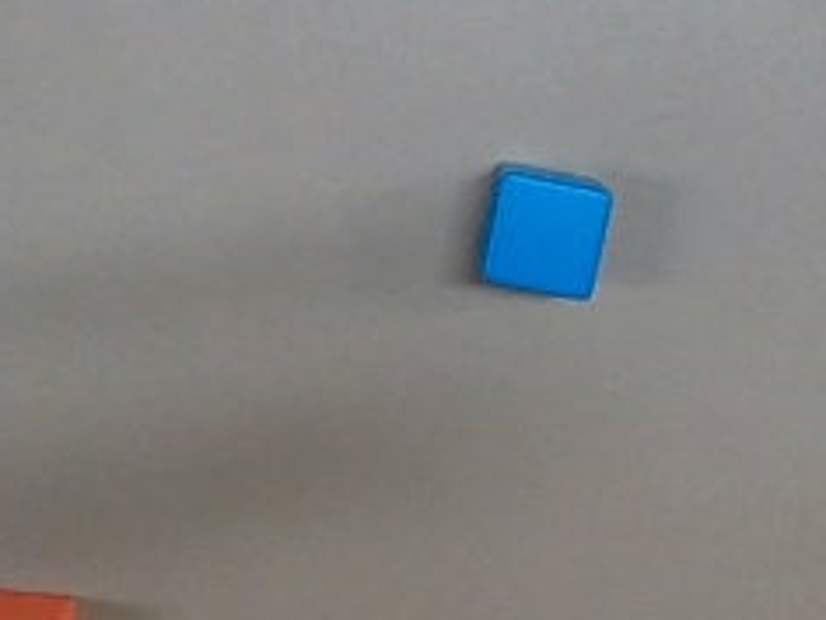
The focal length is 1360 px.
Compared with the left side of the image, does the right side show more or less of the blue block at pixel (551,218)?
More

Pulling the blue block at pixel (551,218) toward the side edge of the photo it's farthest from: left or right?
Left

